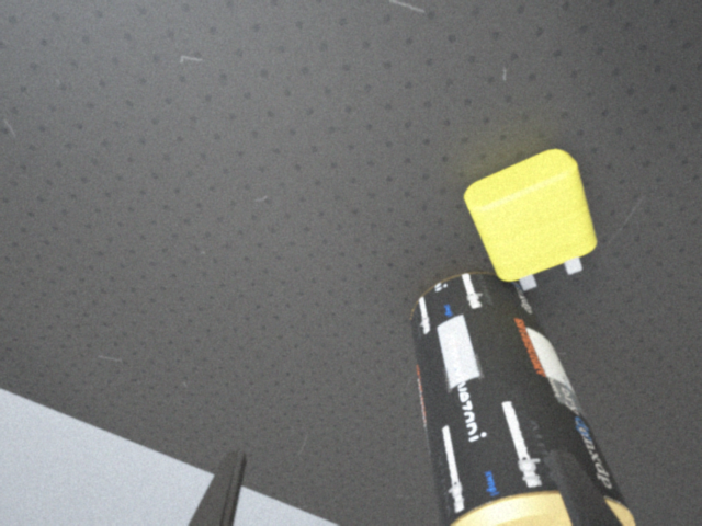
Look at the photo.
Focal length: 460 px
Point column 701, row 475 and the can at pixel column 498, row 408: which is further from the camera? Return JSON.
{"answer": "point column 701, row 475"}
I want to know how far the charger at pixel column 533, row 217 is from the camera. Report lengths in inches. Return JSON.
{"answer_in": 7.7}
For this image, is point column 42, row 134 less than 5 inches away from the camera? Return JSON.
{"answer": false}
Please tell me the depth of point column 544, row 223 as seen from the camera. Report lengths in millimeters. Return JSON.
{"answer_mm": 196}
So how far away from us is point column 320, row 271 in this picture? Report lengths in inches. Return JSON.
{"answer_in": 9.5}
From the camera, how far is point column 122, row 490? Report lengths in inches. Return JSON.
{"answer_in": 81.9}
